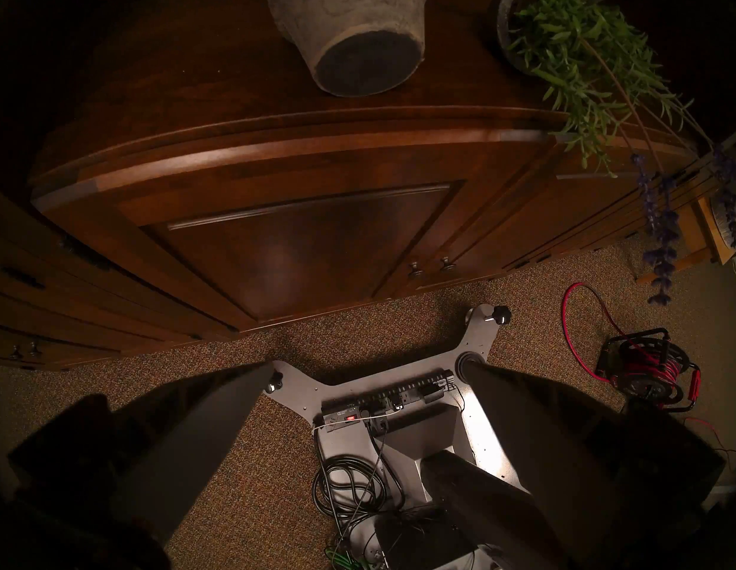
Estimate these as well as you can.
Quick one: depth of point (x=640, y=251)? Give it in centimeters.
126 centimeters
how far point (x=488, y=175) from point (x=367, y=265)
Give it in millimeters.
239 millimeters
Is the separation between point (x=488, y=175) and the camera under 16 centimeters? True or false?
false
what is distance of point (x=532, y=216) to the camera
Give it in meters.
0.44 meters
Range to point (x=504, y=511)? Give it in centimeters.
39 centimeters
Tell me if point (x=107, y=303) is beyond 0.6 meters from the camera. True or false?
false
